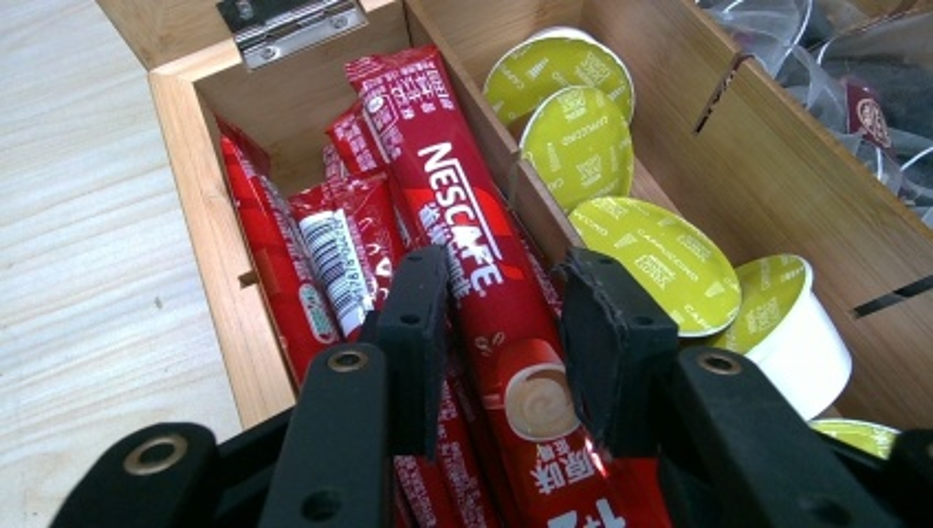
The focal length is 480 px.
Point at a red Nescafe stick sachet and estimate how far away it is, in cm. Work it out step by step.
Position in the image: (507, 324)
Edge pixels: (456, 305), (534, 275)
Size in pixels = √((534 − 456)² + (305 − 275)²) = 84 px
Real size ≈ 1.7 cm
Distance = focal length × real size ÷ size in pixels = 480 × 1.7 ÷ 84 = 9.7 cm
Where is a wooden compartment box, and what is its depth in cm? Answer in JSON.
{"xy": [742, 163], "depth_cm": 14.1}
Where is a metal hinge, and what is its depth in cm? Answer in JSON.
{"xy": [276, 27], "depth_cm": 14.4}
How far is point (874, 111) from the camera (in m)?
0.133
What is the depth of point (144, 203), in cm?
21.0
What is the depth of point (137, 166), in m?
0.219
